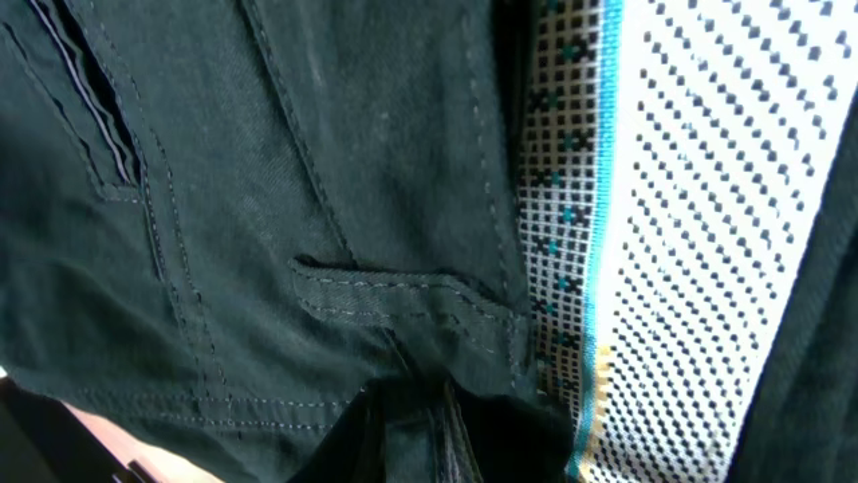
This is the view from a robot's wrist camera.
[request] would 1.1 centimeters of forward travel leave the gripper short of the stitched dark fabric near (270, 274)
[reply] yes
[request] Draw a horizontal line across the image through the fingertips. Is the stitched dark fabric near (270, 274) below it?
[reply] No.
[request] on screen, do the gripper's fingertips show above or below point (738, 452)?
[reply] The gripper's fingertips appear above point (738, 452) in the shot.
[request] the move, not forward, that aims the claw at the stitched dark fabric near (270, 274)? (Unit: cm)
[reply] Approximately 4.1 centimeters to the left and 1.6 centimeters up.
